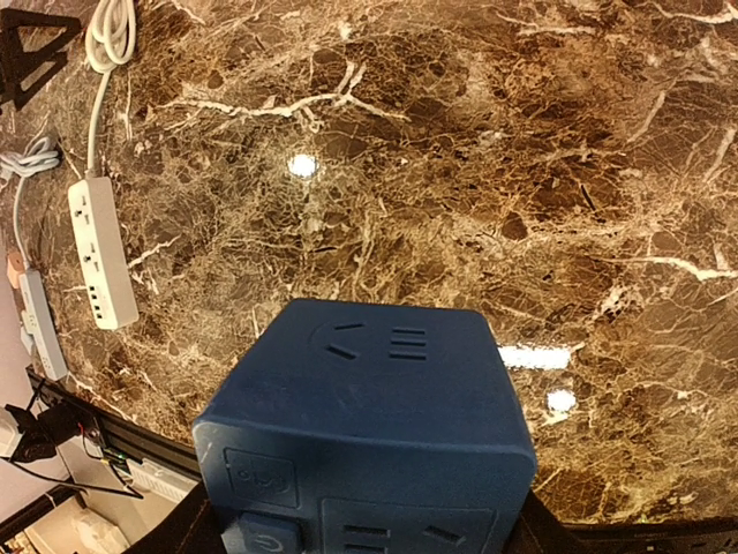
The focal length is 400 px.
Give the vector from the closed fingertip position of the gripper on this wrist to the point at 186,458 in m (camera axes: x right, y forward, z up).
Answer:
(-0.210, 0.323, -0.168)

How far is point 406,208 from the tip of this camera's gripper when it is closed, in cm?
18.3

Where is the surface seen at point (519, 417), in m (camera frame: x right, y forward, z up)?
(0.029, 0.063, -0.025)

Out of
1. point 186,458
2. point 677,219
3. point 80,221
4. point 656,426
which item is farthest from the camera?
point 186,458

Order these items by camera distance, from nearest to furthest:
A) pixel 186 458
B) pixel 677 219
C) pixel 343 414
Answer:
pixel 343 414 < pixel 677 219 < pixel 186 458

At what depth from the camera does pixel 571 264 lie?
216 millimetres

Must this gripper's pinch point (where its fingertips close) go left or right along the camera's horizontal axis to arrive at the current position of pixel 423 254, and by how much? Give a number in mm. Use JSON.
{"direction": "right", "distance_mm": 41}

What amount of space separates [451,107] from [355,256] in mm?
116

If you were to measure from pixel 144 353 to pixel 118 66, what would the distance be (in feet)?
1.02

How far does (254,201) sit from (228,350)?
5.37 inches

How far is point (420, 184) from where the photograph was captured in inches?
9.44

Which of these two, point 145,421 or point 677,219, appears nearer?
point 677,219

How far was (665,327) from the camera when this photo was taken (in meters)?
0.20

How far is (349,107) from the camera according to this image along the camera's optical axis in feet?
0.80

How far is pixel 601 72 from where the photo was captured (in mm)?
180

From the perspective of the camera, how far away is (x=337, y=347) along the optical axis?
86mm

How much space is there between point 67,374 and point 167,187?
0.42 metres

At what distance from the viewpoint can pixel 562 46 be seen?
185 mm

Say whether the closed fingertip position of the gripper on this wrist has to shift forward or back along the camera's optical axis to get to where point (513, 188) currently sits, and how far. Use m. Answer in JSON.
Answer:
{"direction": "forward", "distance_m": 0.125}

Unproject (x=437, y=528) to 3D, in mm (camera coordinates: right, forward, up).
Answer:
(14, 61, -45)

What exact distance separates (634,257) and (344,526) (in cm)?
22.4

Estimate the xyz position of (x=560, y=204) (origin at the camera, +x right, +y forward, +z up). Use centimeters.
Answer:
(12.0, 21.0, 4.3)

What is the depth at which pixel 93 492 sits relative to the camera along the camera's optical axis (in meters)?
0.62

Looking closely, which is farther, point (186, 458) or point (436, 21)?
point (186, 458)

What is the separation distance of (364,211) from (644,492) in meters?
0.31

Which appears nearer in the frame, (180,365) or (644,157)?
(644,157)

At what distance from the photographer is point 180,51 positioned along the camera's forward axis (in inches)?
11.06
